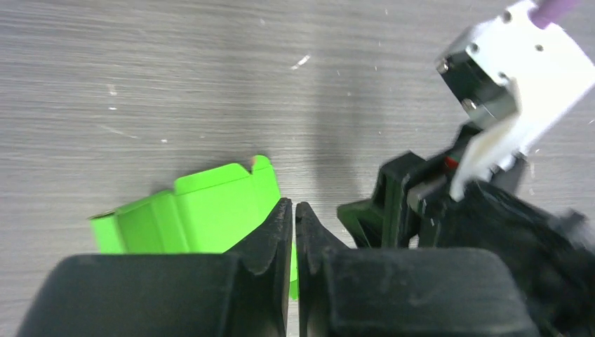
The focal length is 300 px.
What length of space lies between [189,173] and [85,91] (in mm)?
122

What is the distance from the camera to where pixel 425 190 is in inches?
5.71

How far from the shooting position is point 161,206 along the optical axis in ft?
0.973

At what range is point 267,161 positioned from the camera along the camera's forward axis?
0.312m

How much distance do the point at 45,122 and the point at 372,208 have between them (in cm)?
30.3

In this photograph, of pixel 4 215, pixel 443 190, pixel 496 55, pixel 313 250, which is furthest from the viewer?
pixel 4 215

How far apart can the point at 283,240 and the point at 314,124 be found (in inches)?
9.50

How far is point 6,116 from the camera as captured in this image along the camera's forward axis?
27.3cm

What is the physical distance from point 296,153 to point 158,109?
14.3 cm

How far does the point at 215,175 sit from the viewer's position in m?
0.305

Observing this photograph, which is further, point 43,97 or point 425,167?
point 43,97

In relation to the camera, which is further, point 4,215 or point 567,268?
point 4,215

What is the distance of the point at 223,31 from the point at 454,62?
0.801 ft

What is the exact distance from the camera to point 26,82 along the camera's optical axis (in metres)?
0.275

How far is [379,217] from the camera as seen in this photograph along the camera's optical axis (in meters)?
0.196

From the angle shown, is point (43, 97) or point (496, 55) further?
point (43, 97)

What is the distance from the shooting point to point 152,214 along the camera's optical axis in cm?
28.8

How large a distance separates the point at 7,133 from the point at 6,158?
0.074 feet

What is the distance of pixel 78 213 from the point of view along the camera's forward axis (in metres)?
0.286

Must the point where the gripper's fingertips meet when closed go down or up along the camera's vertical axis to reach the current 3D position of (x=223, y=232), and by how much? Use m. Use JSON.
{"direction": "down", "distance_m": 0.046}

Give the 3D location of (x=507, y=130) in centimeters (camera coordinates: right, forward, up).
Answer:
(9.3, 13.4, 1.8)

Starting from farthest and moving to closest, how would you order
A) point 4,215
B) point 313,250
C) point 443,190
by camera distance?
point 4,215
point 443,190
point 313,250

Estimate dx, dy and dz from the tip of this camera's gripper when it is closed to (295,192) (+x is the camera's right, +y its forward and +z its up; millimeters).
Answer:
(0, 172, -6)

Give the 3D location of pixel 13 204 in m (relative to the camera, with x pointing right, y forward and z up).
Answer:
(-0.262, 0.277, -0.031)

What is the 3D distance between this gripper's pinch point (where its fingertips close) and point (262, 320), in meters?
0.093

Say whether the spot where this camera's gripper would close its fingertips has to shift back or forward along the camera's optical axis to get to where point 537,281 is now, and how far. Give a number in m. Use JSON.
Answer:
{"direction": "back", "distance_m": 0.022}

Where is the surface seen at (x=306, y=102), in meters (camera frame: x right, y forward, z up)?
(0.010, 0.320, 0.072)
